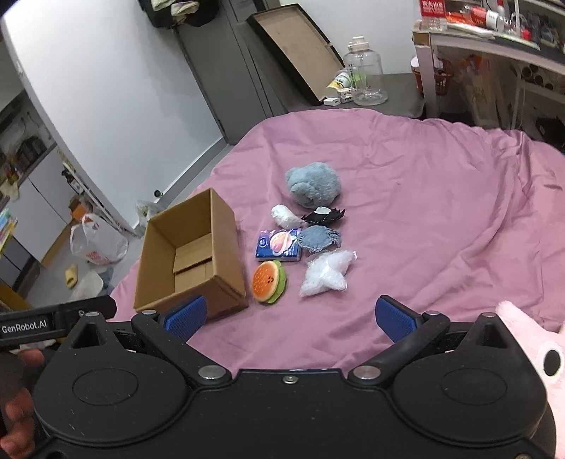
The width of the grey-blue furry plush located at 314,185 is 8.6cm.
As far as I can tell, the grey-blue furry plush located at 314,185 is 41.5cm from the camera.
As for the pink bedspread located at 454,222 and the cardboard box located at 191,250, the farther away is the cardboard box.
